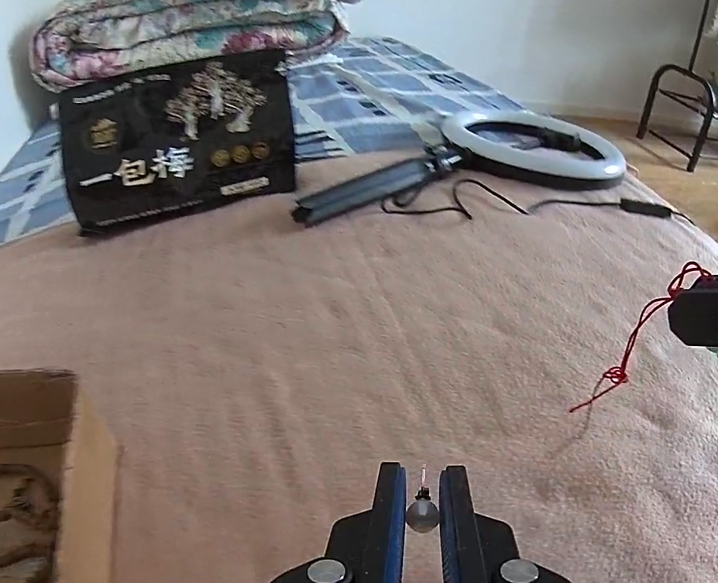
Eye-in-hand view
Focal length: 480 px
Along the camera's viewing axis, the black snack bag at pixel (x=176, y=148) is 0.430 m out.
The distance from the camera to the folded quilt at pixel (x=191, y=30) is 0.903 m.
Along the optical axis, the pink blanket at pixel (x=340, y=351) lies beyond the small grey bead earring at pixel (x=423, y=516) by 0.205 m.
